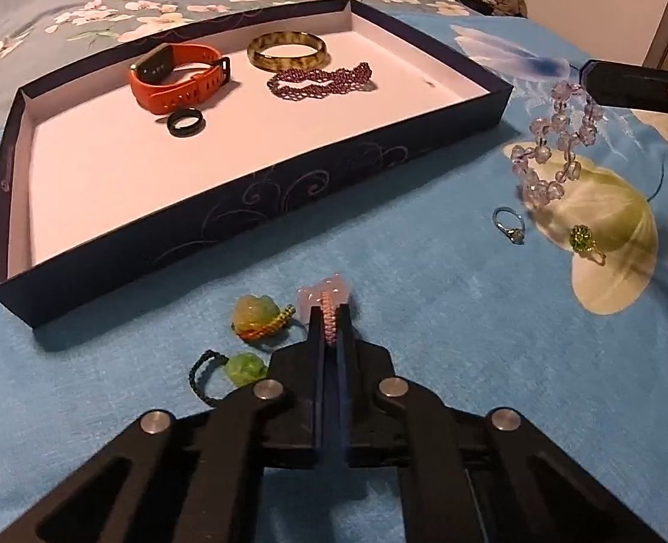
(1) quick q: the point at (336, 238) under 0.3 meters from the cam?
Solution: Yes
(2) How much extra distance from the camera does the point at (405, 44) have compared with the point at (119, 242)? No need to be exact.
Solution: 0.14 meters
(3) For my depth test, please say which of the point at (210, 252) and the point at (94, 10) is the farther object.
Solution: The point at (94, 10)
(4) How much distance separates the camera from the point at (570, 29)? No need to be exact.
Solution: 1.07 meters
